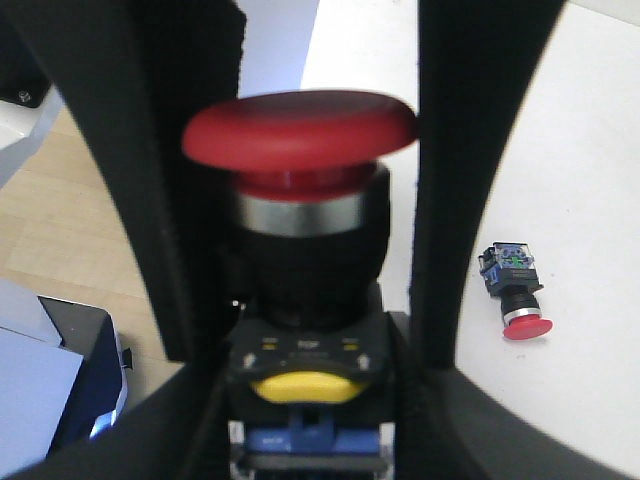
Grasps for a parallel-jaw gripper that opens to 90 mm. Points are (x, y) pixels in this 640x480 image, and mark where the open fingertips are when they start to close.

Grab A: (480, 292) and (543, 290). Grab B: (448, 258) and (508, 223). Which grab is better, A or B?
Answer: A

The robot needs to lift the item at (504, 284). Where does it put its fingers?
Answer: [[472, 287], [550, 301]]

